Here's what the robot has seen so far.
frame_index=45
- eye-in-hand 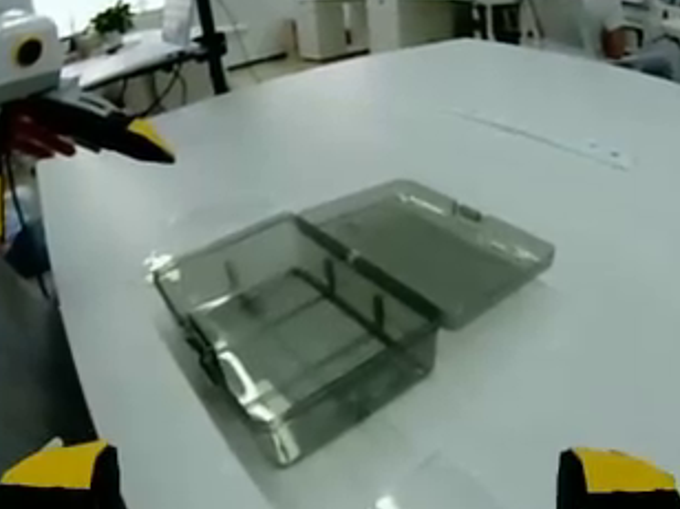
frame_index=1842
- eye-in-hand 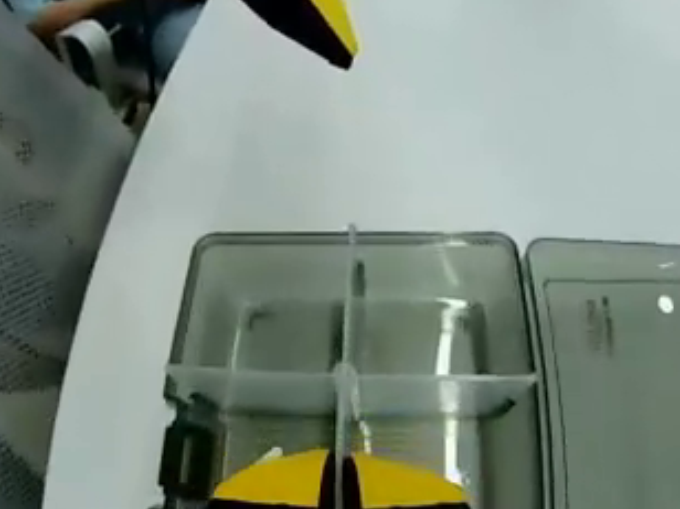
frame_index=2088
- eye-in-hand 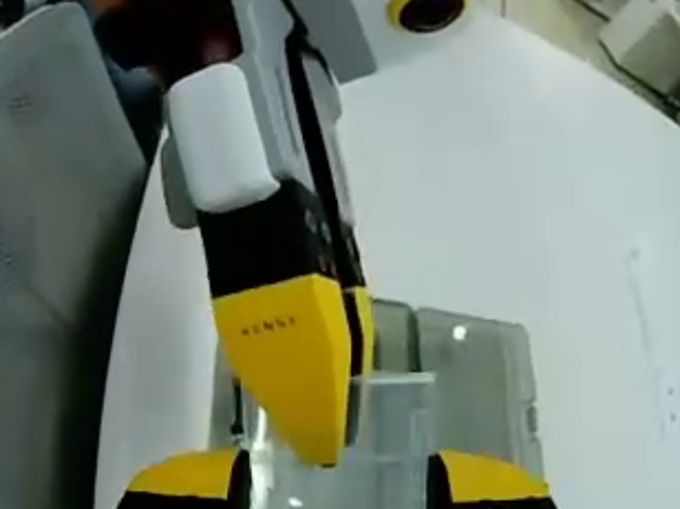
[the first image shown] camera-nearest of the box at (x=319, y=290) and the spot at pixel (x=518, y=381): the spot at pixel (x=518, y=381)
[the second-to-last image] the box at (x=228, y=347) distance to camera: 0.188 m
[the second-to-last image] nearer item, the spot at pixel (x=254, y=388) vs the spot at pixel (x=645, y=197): the spot at pixel (x=254, y=388)
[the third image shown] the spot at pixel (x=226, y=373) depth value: 0.297 m
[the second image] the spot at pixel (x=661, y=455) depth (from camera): 0.129 m
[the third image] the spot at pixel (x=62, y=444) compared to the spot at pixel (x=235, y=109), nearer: the spot at pixel (x=235, y=109)
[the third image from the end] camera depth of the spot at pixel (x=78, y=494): 0.076 m
